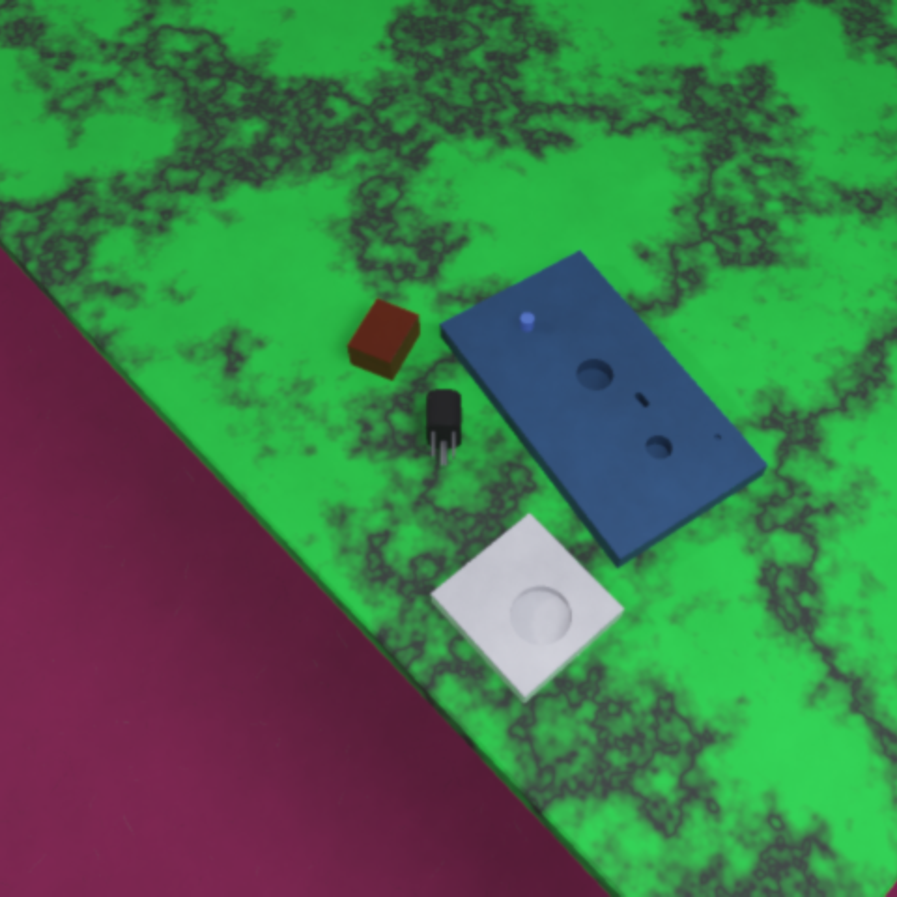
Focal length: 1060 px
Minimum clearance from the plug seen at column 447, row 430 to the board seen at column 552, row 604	5.6 centimeters
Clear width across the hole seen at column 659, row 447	1.7 centimeters
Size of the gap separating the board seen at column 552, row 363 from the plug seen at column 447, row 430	2.1 centimeters
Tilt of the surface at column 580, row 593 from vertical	90 degrees
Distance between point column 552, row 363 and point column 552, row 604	16.3 centimeters
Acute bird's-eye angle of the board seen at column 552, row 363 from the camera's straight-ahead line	30 degrees
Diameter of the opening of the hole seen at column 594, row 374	2.4 centimeters
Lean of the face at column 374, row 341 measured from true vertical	90 degrees
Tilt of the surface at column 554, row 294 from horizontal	0 degrees
